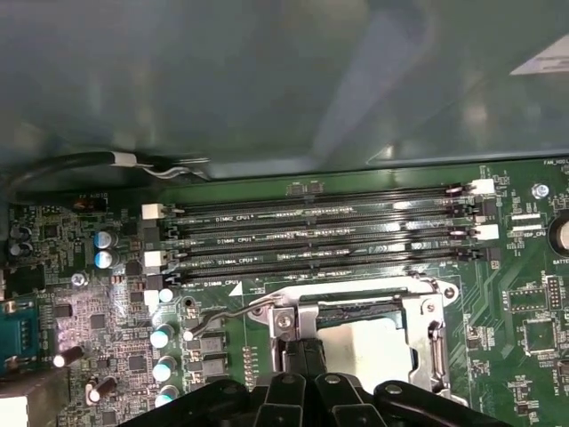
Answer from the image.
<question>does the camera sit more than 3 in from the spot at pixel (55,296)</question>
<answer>Yes</answer>
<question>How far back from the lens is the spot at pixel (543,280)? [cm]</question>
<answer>The camera is 17.8 cm from the spot at pixel (543,280).</answer>
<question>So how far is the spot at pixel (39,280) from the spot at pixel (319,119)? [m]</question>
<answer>The distance is about 0.151 m.</answer>
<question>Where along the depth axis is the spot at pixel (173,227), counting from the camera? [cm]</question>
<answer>It's about 15.9 cm away.</answer>
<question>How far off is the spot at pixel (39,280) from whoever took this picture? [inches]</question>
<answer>It's about 6.5 in away.</answer>
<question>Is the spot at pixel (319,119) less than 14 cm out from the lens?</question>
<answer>Yes</answer>
